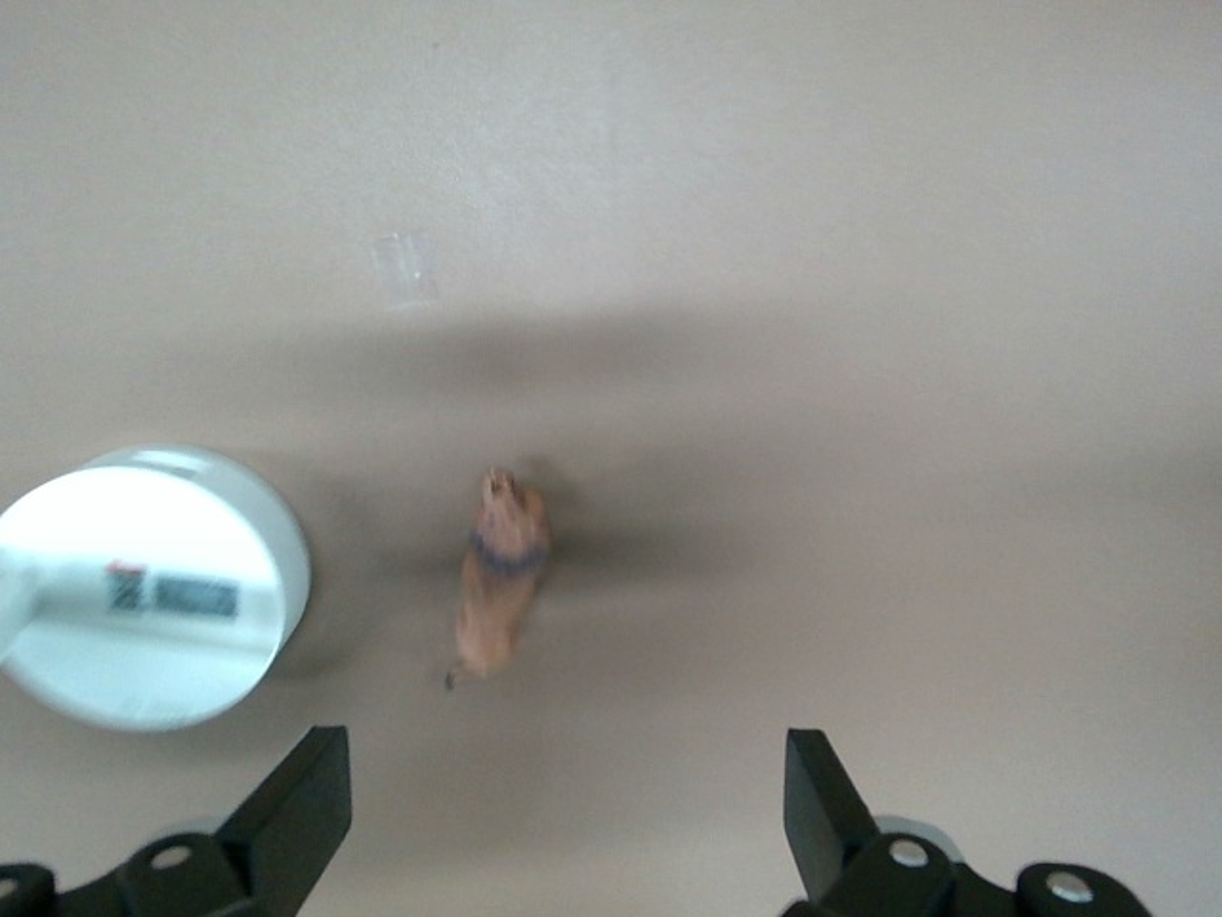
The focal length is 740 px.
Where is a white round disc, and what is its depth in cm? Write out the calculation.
Pixel: (151, 587)
Edges: (156, 447), (156, 730)
Size in the image = 730 - 447 = 283 px
Real size ~ 12.4 cm
Distance = focal length * real size / size in the image = 740 * 12.4 / 283 = 32.4 cm
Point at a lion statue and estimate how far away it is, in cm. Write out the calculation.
Pixel: (501, 575)
Edges: (460, 573), (534, 591)
Size in the image = sqrt((534 - 460)**2 + (591 - 573)**2) = 76 px
Real size ~ 3.1 cm
Distance = focal length * real size / size in the image = 740 * 3.1 / 76 = 30.2 cm
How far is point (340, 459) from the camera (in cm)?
33.1
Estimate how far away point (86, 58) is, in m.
0.278
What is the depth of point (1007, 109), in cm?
31.6
